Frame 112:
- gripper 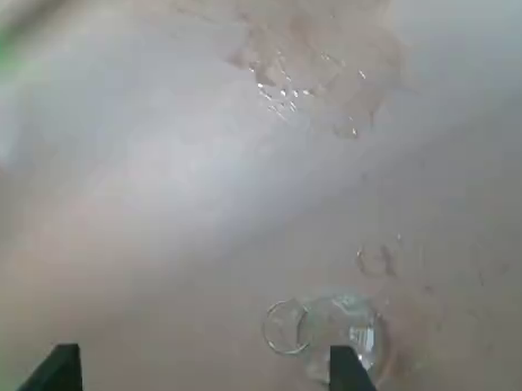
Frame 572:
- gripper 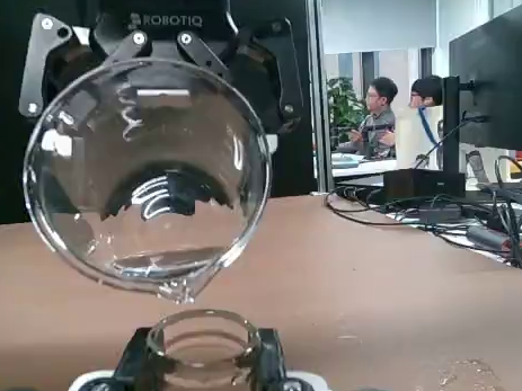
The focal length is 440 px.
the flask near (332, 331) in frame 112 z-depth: 16.4 inches.
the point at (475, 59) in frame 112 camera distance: 17.9 inches.
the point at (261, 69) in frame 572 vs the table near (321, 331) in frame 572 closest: The point at (261, 69) in frame 572.
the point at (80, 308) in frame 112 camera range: 21.2 inches.
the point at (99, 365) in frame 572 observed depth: 17.1 inches.
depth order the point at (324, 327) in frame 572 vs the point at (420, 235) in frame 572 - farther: The point at (420, 235) in frame 572.
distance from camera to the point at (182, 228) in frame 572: 6.8 inches.
